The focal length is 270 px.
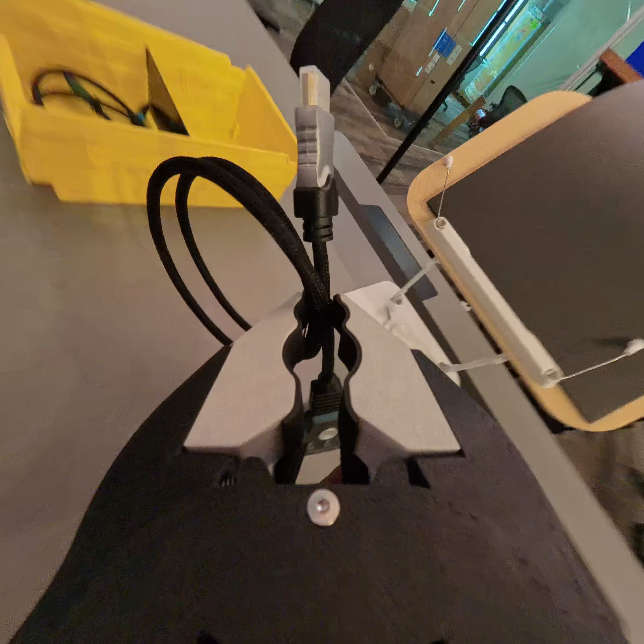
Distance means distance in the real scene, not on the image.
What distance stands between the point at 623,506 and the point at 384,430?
3.061 metres

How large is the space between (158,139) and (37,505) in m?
0.320

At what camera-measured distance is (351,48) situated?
89.7 cm

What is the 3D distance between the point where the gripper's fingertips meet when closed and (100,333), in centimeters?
22.8

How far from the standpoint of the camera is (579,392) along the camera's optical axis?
270mm

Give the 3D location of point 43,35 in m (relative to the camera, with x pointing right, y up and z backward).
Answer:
(-0.315, 0.324, -0.306)

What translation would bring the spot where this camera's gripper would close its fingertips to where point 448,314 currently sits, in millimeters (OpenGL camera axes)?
(265, 1, -414)

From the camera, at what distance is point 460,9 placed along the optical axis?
2.590 metres

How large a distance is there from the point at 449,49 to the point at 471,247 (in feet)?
12.693

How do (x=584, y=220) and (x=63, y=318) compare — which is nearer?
(x=63, y=318)

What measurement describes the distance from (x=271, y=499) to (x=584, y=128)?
0.470 metres

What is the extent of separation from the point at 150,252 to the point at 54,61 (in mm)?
266

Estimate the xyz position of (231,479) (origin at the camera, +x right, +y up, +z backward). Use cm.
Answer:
(-2.0, -3.6, -6.1)

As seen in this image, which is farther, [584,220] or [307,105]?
[584,220]

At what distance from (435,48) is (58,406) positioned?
4.146 metres

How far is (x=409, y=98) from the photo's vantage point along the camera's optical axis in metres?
3.141

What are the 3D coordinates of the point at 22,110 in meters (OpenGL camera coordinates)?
(-0.231, 0.163, -0.208)

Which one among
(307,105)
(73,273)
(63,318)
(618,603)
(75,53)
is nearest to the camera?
(307,105)

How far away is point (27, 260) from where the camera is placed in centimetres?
24.8

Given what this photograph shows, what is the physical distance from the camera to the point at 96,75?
0.352m

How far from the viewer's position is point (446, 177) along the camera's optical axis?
30.8 centimetres

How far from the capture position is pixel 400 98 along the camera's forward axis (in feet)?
10.546

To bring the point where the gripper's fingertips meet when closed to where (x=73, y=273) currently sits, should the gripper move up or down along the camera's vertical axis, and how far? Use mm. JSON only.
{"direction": "up", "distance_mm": 32}

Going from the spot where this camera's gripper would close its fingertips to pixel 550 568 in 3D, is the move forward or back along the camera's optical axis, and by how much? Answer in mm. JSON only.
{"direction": "back", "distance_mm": 107}

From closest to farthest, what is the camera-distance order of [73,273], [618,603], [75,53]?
[73,273] < [75,53] < [618,603]

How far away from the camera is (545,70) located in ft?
11.976

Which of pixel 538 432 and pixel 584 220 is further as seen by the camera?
pixel 538 432
